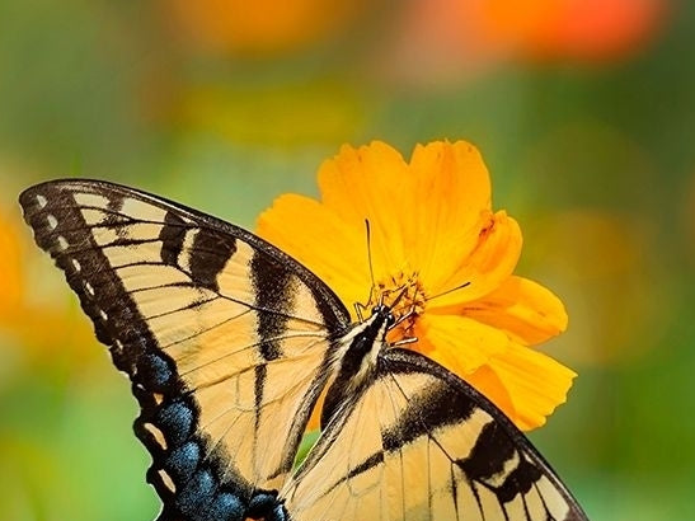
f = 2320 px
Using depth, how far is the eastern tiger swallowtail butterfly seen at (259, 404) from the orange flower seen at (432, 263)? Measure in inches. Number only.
1.3

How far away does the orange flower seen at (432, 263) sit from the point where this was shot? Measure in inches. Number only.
12.8

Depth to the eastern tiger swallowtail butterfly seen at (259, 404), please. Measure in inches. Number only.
12.2

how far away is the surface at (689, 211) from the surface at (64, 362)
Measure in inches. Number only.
3.8

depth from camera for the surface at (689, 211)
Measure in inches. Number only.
13.9

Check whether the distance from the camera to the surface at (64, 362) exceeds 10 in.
Yes

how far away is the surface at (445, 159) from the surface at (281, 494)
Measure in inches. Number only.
2.3

